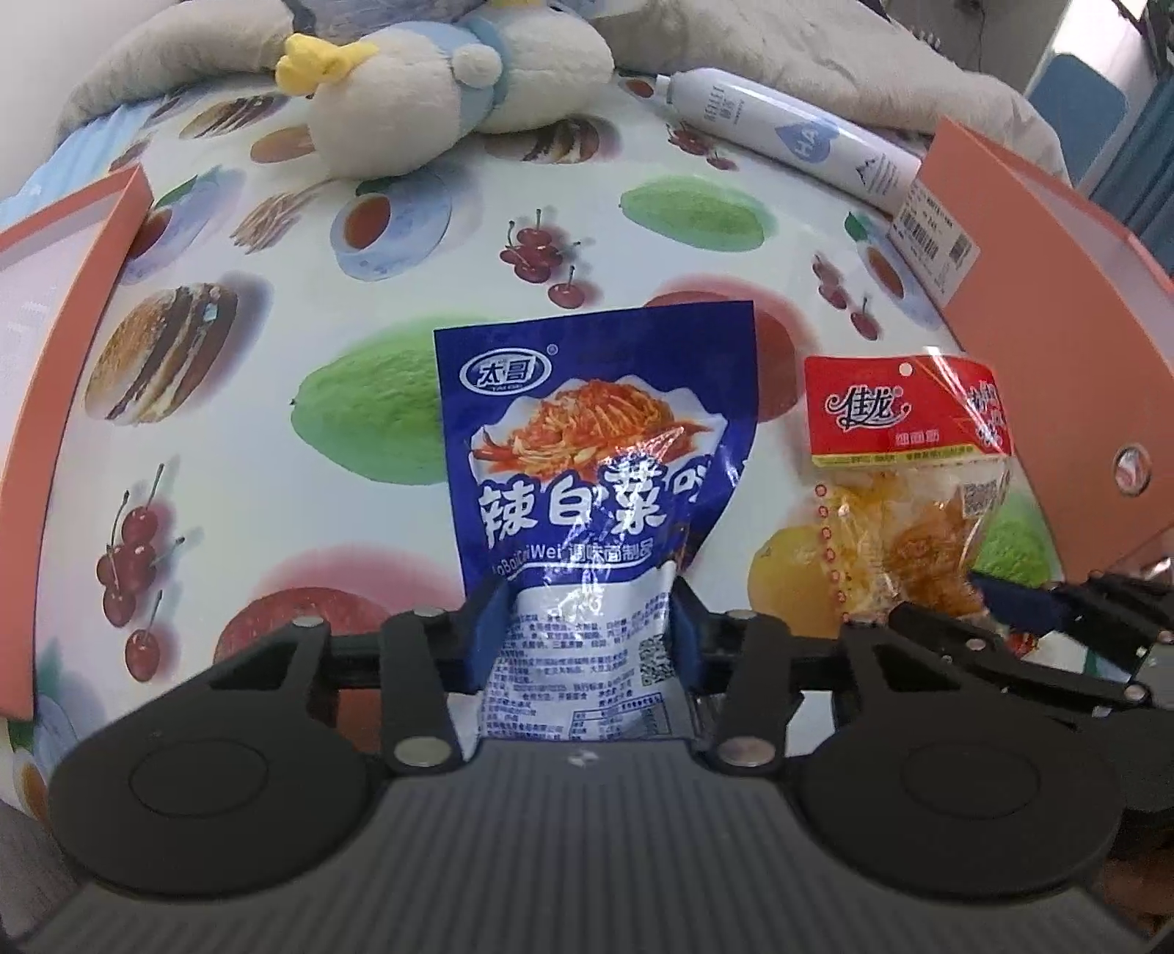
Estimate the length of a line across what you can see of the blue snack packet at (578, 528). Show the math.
Physical size ≈ 8.3 cm
Opposite edges: (457, 540), (718, 516)
Apparent size = √((718 - 457)² + (540 - 516)²) = 262 px
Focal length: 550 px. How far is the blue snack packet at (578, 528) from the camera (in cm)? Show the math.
Distance from the camera = focal length × physical size / apparent size = 550 × 8.3 / 262 = 17.4 cm
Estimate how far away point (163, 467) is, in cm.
17.9
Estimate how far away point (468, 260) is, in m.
0.27
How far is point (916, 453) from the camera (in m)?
0.19
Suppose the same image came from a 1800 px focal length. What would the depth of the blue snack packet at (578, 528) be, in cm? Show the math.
Distance from the camera = focal length × physical size / apparent size = 1800 × 8.3 / 262 = 57.0 cm
